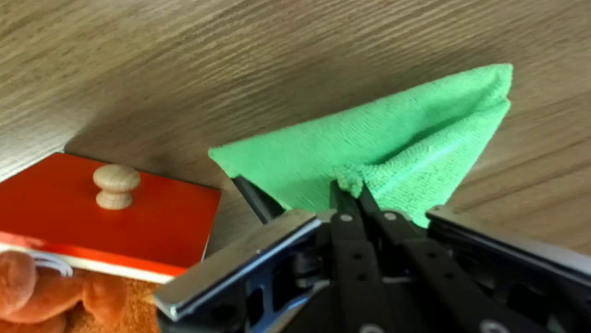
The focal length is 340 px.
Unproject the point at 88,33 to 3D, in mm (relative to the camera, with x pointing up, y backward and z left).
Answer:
(80, -202, 124)

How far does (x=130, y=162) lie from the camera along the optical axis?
0.784ft

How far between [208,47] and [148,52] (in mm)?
37

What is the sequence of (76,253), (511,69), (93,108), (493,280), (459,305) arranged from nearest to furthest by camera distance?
(459,305) < (493,280) < (76,253) < (511,69) < (93,108)

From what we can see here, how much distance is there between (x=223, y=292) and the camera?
0.300 feet

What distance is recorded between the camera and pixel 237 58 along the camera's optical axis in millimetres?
210

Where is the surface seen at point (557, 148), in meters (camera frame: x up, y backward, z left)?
(0.014, -0.242, -0.186)

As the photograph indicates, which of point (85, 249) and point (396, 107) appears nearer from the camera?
point (85, 249)

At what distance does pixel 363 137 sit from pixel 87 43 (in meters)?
0.174

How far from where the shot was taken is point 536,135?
23.7 centimetres

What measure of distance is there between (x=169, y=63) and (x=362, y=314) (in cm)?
19.2

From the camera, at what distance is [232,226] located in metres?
0.264

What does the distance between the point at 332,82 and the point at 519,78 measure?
12.1 centimetres

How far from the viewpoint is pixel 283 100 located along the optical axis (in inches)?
8.72

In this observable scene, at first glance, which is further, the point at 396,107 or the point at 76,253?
the point at 396,107

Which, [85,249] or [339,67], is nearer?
[85,249]

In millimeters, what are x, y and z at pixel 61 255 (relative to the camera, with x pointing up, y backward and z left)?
(-39, -151, 105)

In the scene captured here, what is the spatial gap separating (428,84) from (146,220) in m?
0.178

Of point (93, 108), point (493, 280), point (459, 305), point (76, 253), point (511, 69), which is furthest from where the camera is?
point (93, 108)

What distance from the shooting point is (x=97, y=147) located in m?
0.234

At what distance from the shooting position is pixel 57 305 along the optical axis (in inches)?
5.84

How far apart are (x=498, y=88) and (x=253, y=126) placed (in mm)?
151

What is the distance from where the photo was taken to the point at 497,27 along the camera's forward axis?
20.4 cm
